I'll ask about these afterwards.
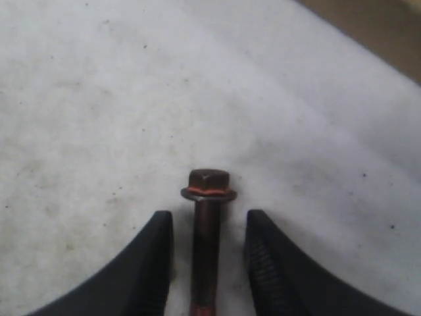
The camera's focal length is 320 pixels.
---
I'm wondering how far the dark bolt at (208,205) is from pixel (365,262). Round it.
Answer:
Straight line: 6 cm.
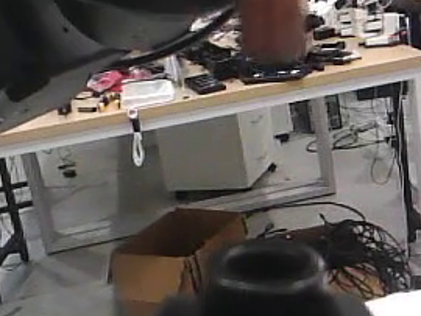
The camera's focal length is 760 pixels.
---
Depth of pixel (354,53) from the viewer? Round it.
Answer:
Its depth is about 196 cm.
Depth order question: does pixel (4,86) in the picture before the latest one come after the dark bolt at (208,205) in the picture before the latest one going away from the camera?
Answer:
Yes
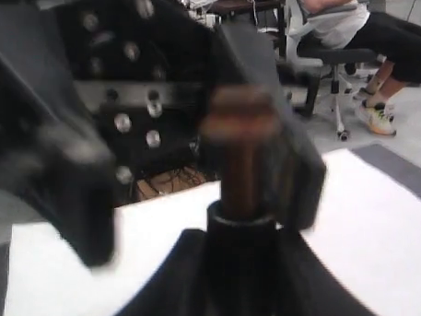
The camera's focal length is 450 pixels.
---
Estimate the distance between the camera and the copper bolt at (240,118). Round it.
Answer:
Its depth is about 10 cm.
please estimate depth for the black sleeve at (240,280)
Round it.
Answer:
11 cm.
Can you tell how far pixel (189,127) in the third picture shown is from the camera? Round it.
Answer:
19 cm.
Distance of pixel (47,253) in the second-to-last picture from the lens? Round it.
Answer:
Estimated at 324 cm.
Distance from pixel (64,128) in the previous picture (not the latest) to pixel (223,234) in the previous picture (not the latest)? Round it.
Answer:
The distance is about 80 cm.
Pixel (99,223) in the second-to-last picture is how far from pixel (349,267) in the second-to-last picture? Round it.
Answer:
Best guess: 149 cm.
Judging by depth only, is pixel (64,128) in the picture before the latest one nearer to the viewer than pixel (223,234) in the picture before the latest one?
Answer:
Yes
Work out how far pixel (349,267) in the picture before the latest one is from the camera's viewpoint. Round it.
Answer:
Roughly 214 cm.
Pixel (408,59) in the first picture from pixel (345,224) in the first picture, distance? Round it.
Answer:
Best guess: 6 cm.
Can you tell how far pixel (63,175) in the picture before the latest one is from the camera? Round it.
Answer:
Pixel (63,175) in the picture before the latest one sits about 380 cm away.
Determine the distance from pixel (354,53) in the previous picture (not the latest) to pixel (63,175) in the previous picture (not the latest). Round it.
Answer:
Best guess: 217 cm.
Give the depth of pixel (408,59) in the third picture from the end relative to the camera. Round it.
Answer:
That's 11 cm.
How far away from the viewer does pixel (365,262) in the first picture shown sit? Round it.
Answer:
Close to 12 cm.
